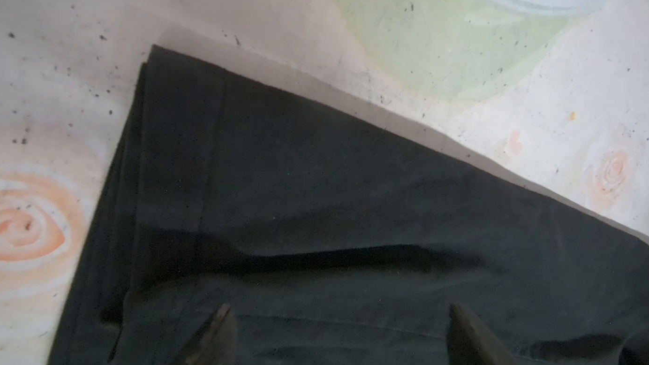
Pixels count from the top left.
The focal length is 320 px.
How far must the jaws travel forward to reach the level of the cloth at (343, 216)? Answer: The axial distance from the jaws to the cloth at (343, 216) is 0.063m.
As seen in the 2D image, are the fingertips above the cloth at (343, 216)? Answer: No.
